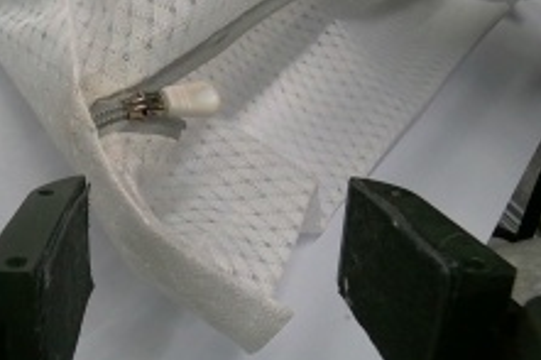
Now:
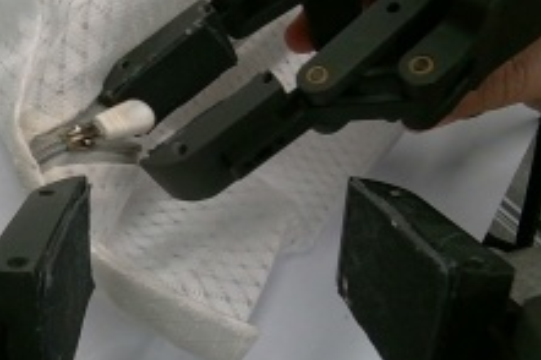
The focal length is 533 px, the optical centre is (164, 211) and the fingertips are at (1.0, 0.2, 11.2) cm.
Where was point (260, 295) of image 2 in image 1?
[281, 274]
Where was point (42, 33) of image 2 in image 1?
out of view
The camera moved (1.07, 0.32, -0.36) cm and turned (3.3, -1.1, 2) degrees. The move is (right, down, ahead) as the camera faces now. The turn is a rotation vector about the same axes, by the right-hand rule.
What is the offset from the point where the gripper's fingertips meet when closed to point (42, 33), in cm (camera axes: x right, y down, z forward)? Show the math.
Match in image 1: out of view, so can't triangulate
Depth by eye: about 18.4 cm
Right of the camera = (x - centre x) * depth / focal length = (42 - 164) * 18.4 / 533 = -4.2 cm
Down from the camera = (y - centre y) * depth / focal length = (33 - 211) * 18.4 / 533 = -6.1 cm
From the fingertips = (right, down, depth) - fingertips = (-4.2, -6.1, 18.4) - (1.0, 0.2, 11.2) = (-5.2, -6.3, 7.2) cm
Would closing now pinch that exact spot? no
